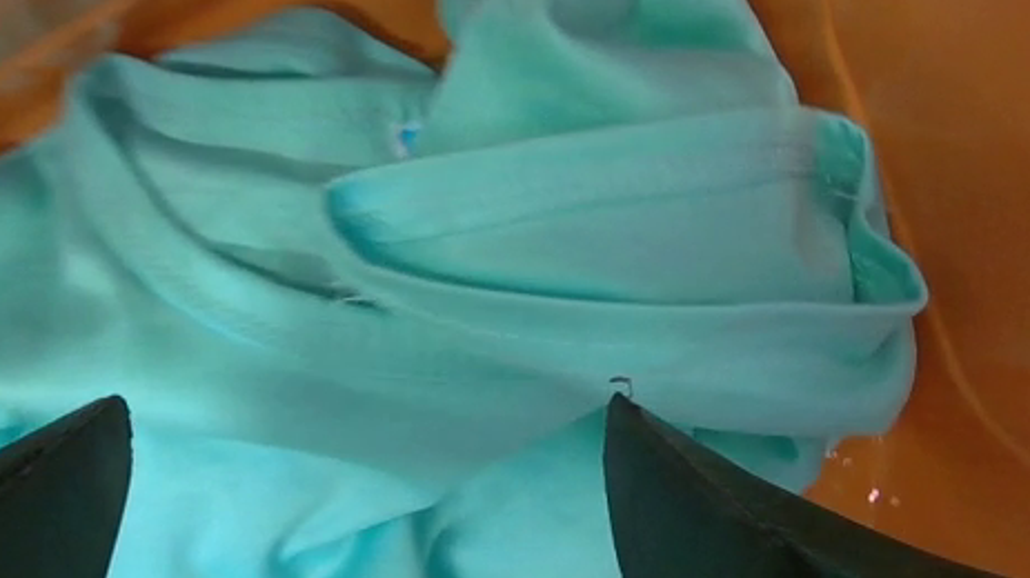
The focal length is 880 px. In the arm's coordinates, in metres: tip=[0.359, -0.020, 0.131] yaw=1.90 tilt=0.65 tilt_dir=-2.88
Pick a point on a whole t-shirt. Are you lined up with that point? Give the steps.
Whole t-shirt: at (368, 281)
Going straight down, the gripper lands at: (361, 354)
Gap right in the image ~ 0.002 m
Gap up in the image ~ 0.017 m
Image right, in the arm's axes = (cos(yaw), sin(yaw)) = (cos(1.90), sin(1.90)) = (-0.323, 0.946)
Image up, in the arm's axes = (-sin(yaw), cos(yaw)) = (-0.946, -0.323)
Move = gap right * image right + gap up * image up = 0.002 * (-0.323, 0.946) + 0.017 * (-0.946, -0.323) = (-0.017, -0.004) m
Target = tip + move = (0.359, -0.020) + (-0.017, -0.004) = (0.342, -0.024) m
Length of the move = sqrt((-0.017)**2 + (-0.004)**2) = 0.017 m
Lined up (within 0.02 m)? 0.017 < 0.02, so yes
